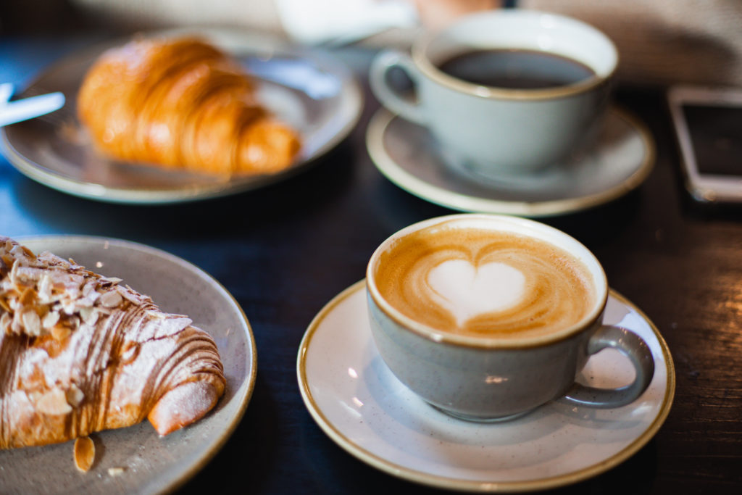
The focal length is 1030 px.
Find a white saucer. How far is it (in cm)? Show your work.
Position in the image: (524, 193)
Edges: (377, 167), (648, 174)
Apparent span = sqrt((648 - 377)^2 + (174 - 167)^2) = 271 px
Actual span ≈ 14.7 cm
Distance = focal length * actual span / apparent span = 1030 * 14.7 / 271 = 55.9 cm
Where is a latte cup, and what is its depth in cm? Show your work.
Position in the image: (495, 316)
Edges: (368, 278), (653, 365)
Apparent span = sqrt((653 - 368)^2 + (365 - 278)^2) = 298 px
Actual span ≈ 11.4 cm
Distance = focal length * actual span / apparent span = 1030 * 11.4 / 298 = 39.4 cm
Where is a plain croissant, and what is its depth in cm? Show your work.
Position in the image: (182, 109)
Edges: (84, 80), (298, 147)
Apparent span = sqrt((298 - 84)^2 + (147 - 80)^2) = 224 px
Actual span ≈ 13.2 cm
Distance = focal length * actual span / apparent span = 1030 * 13.2 / 224 = 60.7 cm
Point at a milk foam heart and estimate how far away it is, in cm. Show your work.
Position in the image: (474, 287)
Edges: (429, 285), (524, 287)
Apparent span = sqrt((524 - 429)^2 + (287 - 285)^2) = 95 px
Actual span ≈ 3.8 cm
Distance = focal length * actual span / apparent span = 1030 * 3.8 / 95 = 41.2 cm
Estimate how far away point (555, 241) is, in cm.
42.3
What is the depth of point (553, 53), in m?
0.586
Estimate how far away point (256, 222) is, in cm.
53.6
